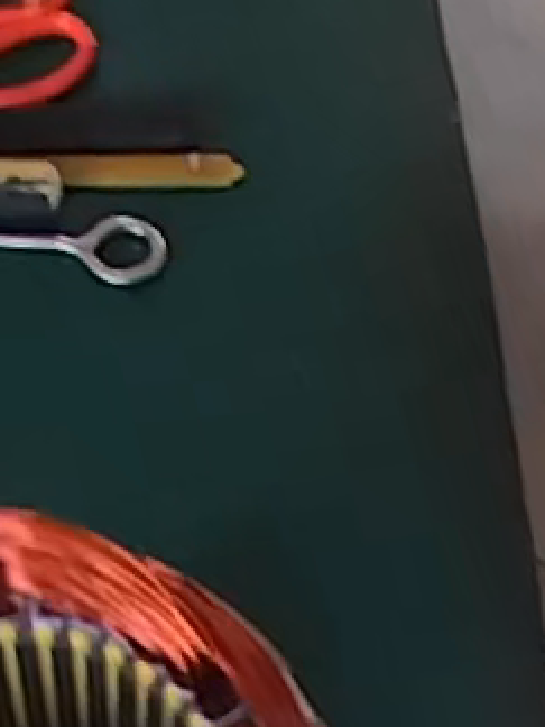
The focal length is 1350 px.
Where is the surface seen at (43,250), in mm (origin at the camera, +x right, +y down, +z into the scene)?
(-93, -46, 557)

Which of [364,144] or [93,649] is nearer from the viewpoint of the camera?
[93,649]

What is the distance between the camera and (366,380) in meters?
0.59

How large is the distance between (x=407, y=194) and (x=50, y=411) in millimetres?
182

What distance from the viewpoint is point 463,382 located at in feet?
1.95

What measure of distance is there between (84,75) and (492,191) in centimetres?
97.9

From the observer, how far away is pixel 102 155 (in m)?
0.59

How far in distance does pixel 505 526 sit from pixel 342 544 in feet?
0.26

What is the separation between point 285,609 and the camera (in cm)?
64.7

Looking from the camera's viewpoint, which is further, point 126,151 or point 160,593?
point 126,151

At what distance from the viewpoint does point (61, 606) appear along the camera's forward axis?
31.3 cm

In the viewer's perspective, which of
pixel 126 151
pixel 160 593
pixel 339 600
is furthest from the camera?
pixel 339 600

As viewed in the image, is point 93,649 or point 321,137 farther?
point 321,137

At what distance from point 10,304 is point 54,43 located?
0.13 m

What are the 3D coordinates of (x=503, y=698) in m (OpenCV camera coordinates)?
(0.119, 0.172, 0.681)

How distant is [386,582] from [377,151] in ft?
0.66

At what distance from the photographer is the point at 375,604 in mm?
654

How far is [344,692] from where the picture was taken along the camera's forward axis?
66.7 centimetres

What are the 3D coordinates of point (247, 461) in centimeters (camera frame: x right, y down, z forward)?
(-1.1, 4.4, 60.7)

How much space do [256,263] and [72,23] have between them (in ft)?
0.47

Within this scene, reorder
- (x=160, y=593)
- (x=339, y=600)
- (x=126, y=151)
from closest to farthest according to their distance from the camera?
(x=160, y=593)
(x=126, y=151)
(x=339, y=600)

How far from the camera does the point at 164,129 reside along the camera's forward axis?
0.60 m

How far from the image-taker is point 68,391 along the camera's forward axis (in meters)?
0.57
